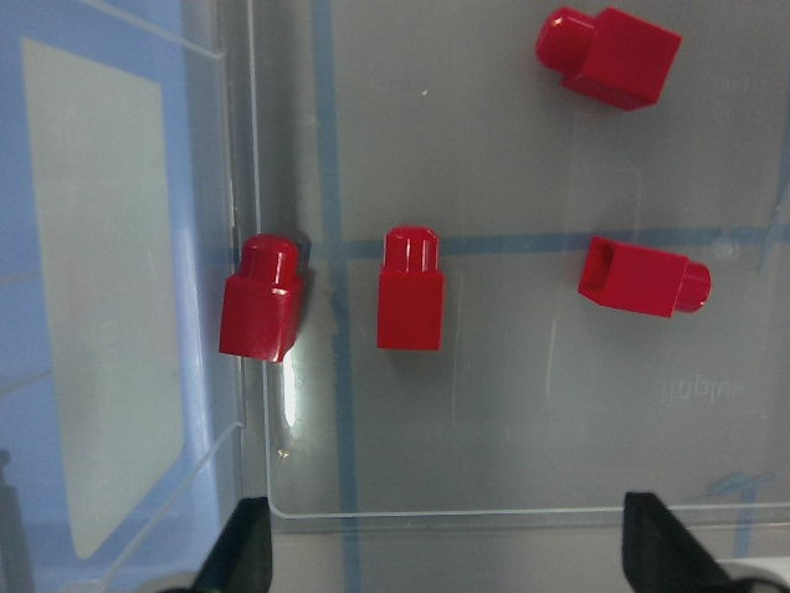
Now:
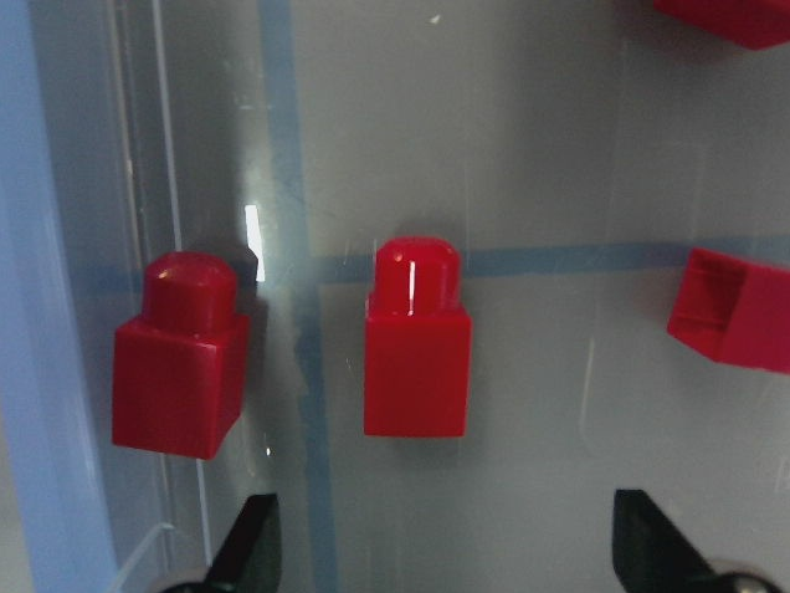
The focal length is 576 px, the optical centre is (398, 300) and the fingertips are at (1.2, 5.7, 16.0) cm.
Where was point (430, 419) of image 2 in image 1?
[418, 338]
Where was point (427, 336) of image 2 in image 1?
[417, 285]
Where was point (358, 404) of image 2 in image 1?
[372, 334]
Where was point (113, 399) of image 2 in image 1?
[221, 324]
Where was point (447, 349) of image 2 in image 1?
[429, 293]
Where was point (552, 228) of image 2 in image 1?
[501, 223]
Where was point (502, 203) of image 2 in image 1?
[468, 206]
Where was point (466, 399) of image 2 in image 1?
[441, 325]
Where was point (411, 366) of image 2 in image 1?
[407, 303]
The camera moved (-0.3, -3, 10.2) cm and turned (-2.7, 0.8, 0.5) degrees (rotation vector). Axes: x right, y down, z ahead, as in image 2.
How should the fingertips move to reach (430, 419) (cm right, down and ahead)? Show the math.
Same point in image 1: (418, 338)
Lens distortion: small
Without the rotation = (418, 338) rotated by (2.7, -0.8, -0.5) degrees = (410, 311)
Disparity in y = 311 - 419 = -108 px
Pixels from centre = 311 - 300 = 11 px
Depth = (focal length * move down - pixels from centre * move ahead) / disparity = (576 * (-3) - 11 * 10.2) / (-108) = (-1728 - 112.2) / (-108) = -1840.2 / (-108) = 17.0 cm
Right of the camera = (x - centre x) * depth / focal length = (430 - 398) * 17.0 / 576 = 0.9 cm
Down from the camera = (y - centre y) * depth / focal length = (419 - 300) * 17.0 / 576 = 3.5 cm
From the fingertips = (right, down, depth) - fingertips = (0.9, 3.5, 17.0) - (1.2, 5.7, 16.0) = (-0.3, -2.2, 1.0) cm
Is that point where the fingertips would close? no
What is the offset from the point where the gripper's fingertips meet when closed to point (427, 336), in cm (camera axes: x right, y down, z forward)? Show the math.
Same point in image 1: (417, 285)
Lens distortion: small
Without the rotation = (417, 285) rotated by (2.7, -0.8, -0.5) degrees = (409, 258)
Disparity in y = 258 - 336 = -78 px
Pixels from centre = 258 - 300 = -42 px
Depth = (focal length * move down - pixels from centre * move ahead) / disparity = (576 * (-3) - (-42) * 10.2) / (-78) = (-1728 - (-428.4)) / (-78) = -1299.6 / (-78) = 16.7 cm
Right of the camera = (x - centre x) * depth / focal length = (427 - 398) * 16.7 / 576 = 0.8 cm
Down from the camera = (y - centre y) * depth / focal length = (336 - 300) * 16.7 / 576 = 1.0 cm
From the fingertips = (right, down, depth) - fingertips = (0.8, 1.0, 16.7) - (1.2, 5.7, 16.0) = (-0.4, -4.7, 0.7) cm
Is that point where the fingertips would close? no
